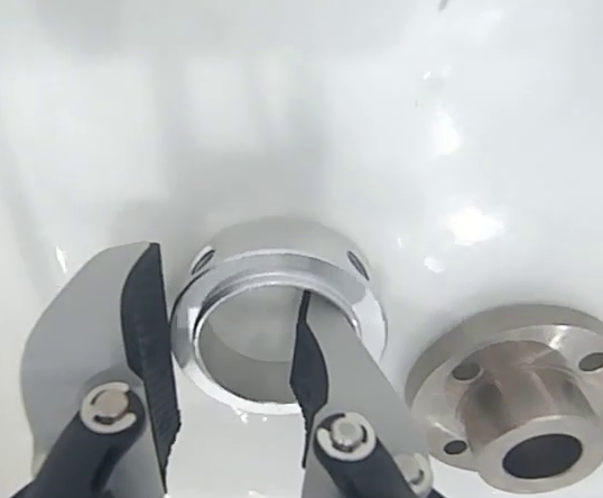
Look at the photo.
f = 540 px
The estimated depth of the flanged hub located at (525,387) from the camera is 12.8 cm.
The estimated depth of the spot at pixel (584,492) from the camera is 18.0 cm.
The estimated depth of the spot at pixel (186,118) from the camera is 11.0 cm.
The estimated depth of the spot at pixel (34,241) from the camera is 12.2 cm.
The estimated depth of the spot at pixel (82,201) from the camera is 11.8 cm.
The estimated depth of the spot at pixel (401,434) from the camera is 9.1 cm.
